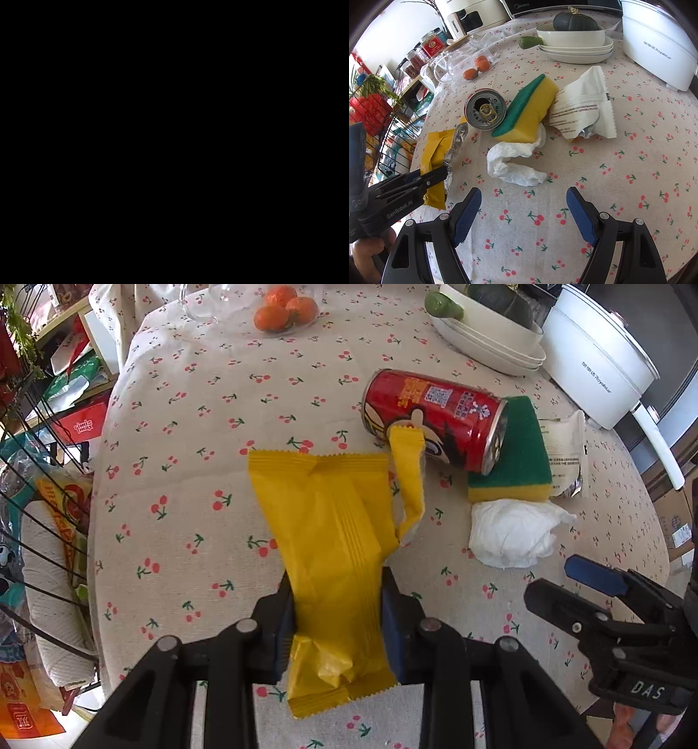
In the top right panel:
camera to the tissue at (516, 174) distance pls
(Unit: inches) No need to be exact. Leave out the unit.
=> 5
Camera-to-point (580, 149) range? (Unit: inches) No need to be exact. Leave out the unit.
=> 6
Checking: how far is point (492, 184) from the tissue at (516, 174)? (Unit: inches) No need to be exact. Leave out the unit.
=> 2
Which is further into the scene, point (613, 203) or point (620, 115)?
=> point (620, 115)
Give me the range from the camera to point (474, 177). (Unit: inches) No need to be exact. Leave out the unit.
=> 7
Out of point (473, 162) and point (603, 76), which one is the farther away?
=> point (473, 162)
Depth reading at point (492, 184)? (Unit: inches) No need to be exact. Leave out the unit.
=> 6
